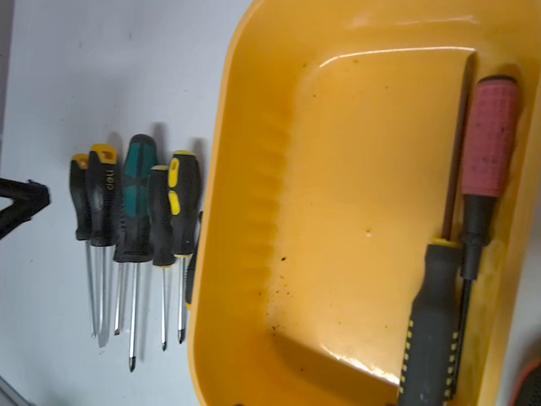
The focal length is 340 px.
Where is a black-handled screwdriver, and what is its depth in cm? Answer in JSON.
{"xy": [184, 181], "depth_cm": 27.1}
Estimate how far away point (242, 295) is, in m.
0.226
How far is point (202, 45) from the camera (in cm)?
29.5
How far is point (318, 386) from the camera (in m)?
0.224
